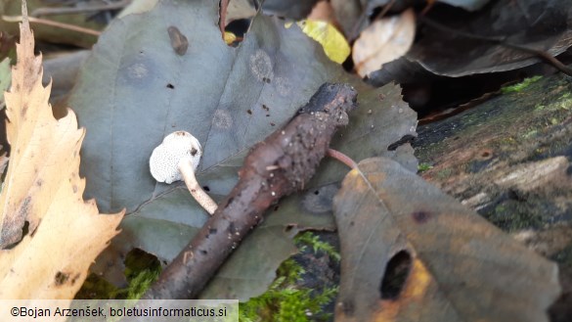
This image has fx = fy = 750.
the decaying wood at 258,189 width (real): 12 millimetres
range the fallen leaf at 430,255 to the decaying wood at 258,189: 46 millimetres
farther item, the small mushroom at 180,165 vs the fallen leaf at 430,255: The small mushroom
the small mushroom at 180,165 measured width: 14 millimetres
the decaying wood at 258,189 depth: 190 millimetres
